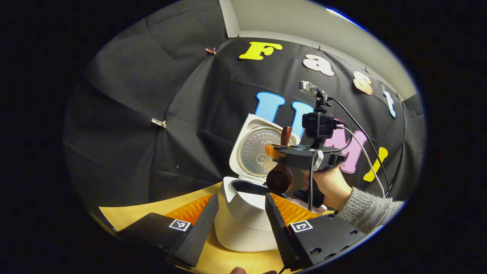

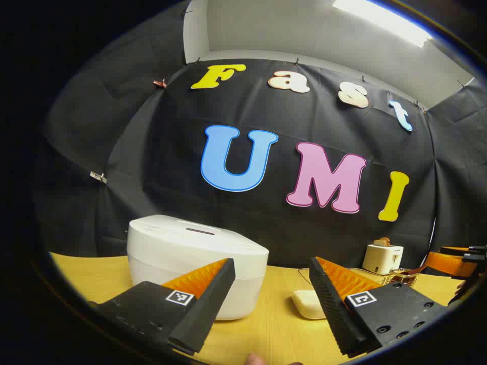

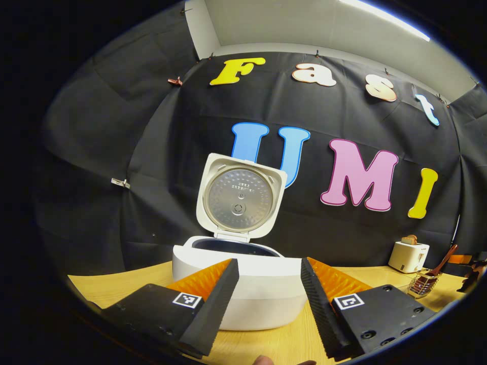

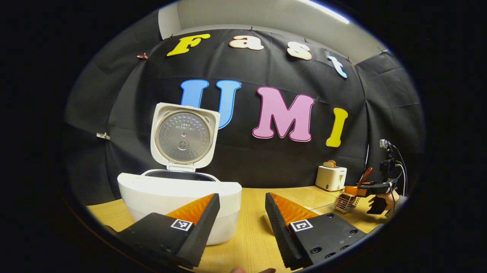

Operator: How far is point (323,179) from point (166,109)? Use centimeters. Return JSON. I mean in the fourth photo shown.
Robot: {"result_cm": 90.6}
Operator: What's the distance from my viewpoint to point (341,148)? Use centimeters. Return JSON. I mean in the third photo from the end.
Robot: {"result_cm": 61.5}
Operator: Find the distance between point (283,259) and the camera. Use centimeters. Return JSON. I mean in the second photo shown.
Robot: {"result_cm": 62.2}
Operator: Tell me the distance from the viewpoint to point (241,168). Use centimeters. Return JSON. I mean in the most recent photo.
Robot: {"result_cm": 63.3}
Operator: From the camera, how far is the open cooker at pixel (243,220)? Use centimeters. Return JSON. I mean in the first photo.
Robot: {"result_cm": 14.5}
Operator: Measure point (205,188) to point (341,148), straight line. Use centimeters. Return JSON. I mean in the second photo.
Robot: {"result_cm": 63.1}
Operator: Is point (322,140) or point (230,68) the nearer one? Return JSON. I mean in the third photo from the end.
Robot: {"result": "point (322,140)"}
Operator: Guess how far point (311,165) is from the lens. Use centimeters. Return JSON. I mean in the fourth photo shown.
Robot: {"result_cm": 66.4}
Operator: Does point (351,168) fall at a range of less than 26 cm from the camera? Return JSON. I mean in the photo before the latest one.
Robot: {"result": false}
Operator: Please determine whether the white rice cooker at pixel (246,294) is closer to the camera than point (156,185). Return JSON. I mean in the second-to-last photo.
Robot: {"result": true}
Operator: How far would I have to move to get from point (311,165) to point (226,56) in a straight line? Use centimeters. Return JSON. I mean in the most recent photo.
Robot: {"result_cm": 92.3}
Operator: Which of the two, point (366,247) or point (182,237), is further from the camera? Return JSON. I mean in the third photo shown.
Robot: {"result": "point (182,237)"}
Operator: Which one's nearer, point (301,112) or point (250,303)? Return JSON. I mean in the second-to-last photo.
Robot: {"result": "point (250,303)"}
